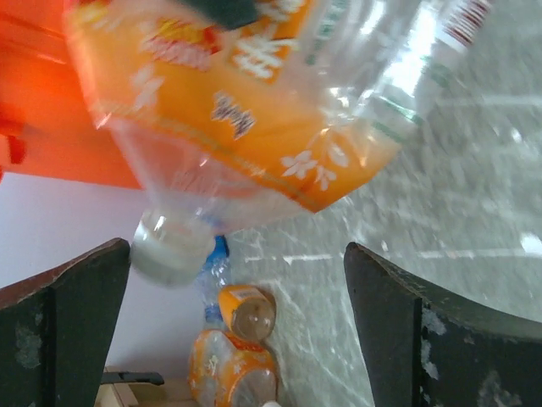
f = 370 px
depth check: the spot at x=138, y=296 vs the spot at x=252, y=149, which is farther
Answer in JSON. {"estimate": "spot at x=138, y=296"}
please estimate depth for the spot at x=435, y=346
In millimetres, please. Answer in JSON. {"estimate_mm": 79}
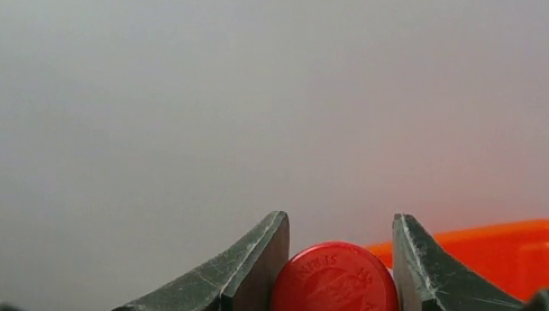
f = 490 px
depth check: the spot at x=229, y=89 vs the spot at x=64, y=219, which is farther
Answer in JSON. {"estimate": "spot at x=64, y=219"}
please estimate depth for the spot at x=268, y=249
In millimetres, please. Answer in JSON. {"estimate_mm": 118}
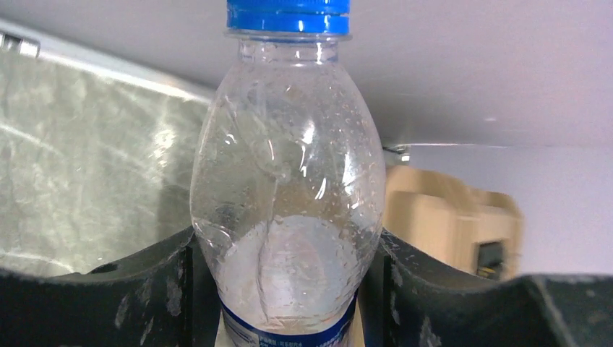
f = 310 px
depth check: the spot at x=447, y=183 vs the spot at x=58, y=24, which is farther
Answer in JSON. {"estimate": "spot at x=447, y=183"}
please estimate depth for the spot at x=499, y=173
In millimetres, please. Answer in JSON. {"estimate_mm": 571}
